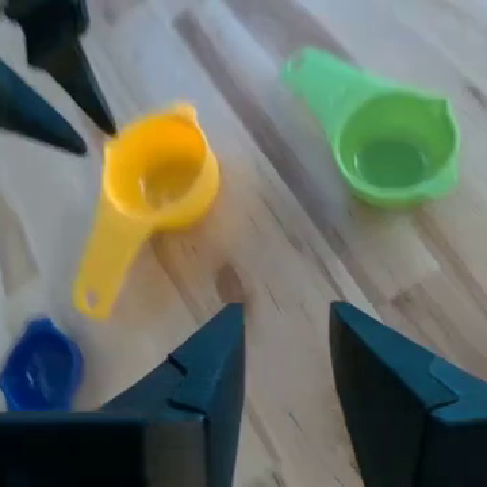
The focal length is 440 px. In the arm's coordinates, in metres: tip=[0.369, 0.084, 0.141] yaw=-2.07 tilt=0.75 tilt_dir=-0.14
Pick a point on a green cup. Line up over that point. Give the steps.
Green cup: pixel (394, 142)
Where the gripper would land: (354, 363)
Error right in the image ≈ 0.035 m
Error up in the image ≈ 0.132 m
Image right, in the arm's axes = (cos(yaw), sin(yaw)) = (cos(-2.07), sin(-2.07)) = (-0.479, -0.878)
Image up, in the arm's axes = (-sin(yaw), cos(yaw)) = (0.878, -0.479)
Move = error right × image right + error up × image up = 0.035 × (-0.479, -0.878) + 0.132 × (0.878, -0.479) = (0.099, -0.094) m
Goal = tip + move = (0.369, 0.084) + (0.099, -0.094) = (0.468, -0.010) m
Distance to move = √(0.099² + (-0.094)²) = 0.137 m
Lined up already (within 0.02 m)? 0.137 ≥ 0.02, so no
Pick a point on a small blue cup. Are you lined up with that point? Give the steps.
Small blue cup: pixel (39, 365)
Where the gripper would land: (354, 363)
Error right in the image ≈ -0.200 m
Error up in the image ≈ 0.001 m
Image right, in the arm's axes = (cos(yaw), sin(yaw)) = (cos(-2.07), sin(-2.07)) = (-0.479, -0.878)
Image up, in the arm's axes = (-sin(yaw), cos(yaw)) = (0.878, -0.479)
Move = error right × image right + error up × image up = -0.200 × (-0.479, -0.878) + 0.001 × (0.878, -0.479) = (0.097, 0.175) m
Goal = tip + move = (0.369, 0.084) + (0.097, 0.175) = (0.466, 0.259) m
Distance to move = √(0.097² + 0.175²) = 0.200 m
Lined up (within 0.02 m)? 0.200 ≥ 0.02, so no
